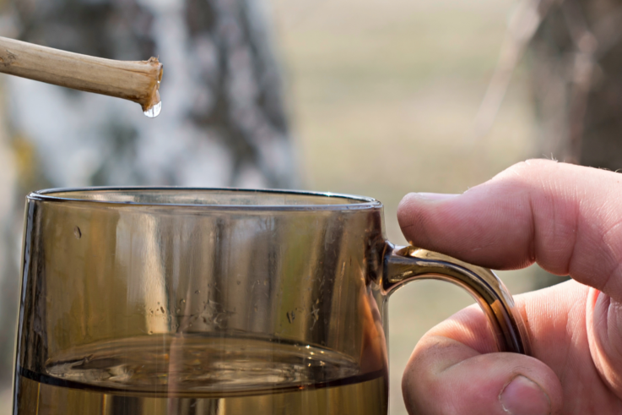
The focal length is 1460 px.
Input: I'd like the real length of the mug rim, please. Answer in centimetres. Leave out the unit.
Output: 7.8
Input: The glass mug @ column 217, row 403 from the mug rim @ column 200, row 204, distance, in centimetres? Leave out the unit.
Output: 4.1
